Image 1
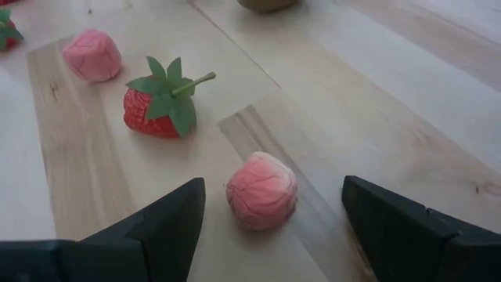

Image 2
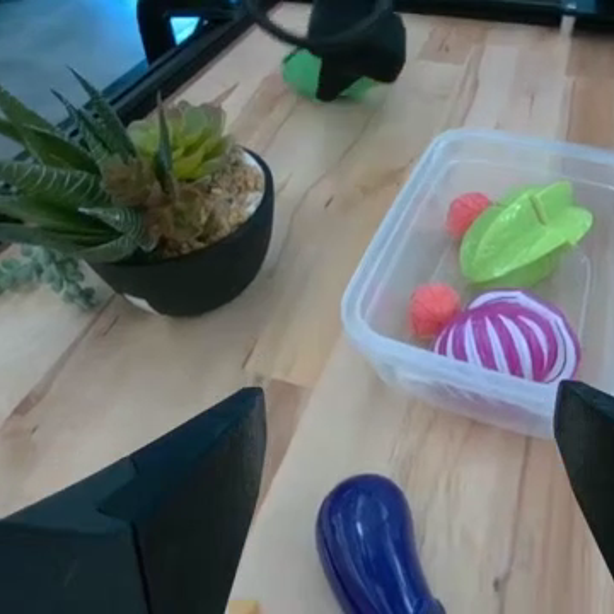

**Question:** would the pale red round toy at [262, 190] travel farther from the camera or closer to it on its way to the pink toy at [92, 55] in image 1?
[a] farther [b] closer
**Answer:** a

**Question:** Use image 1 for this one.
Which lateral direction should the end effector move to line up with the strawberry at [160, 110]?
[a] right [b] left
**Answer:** b

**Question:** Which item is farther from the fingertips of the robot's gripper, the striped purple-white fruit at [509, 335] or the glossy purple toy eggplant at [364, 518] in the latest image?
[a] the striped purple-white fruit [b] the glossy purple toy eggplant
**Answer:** a

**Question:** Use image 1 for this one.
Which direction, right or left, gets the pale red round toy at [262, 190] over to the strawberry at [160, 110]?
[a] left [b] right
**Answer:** a

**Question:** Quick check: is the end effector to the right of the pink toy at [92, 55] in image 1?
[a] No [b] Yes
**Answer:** b

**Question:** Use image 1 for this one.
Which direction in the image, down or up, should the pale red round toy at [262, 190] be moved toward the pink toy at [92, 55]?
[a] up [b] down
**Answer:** a

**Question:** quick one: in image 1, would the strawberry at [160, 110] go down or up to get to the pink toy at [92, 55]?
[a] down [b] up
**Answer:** b

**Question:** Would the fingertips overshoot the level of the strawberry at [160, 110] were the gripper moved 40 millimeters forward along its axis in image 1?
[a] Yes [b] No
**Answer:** a

